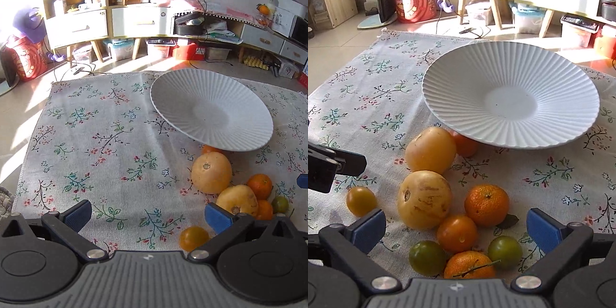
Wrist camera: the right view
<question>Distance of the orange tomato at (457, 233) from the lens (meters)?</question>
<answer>0.180 meters.</answer>
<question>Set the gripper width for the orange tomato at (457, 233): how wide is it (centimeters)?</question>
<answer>3.2 centimeters.</answer>
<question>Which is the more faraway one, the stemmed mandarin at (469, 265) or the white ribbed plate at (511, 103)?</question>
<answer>The white ribbed plate.</answer>
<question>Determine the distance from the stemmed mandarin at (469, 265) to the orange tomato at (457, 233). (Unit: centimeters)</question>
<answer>2.8 centimeters.</answer>
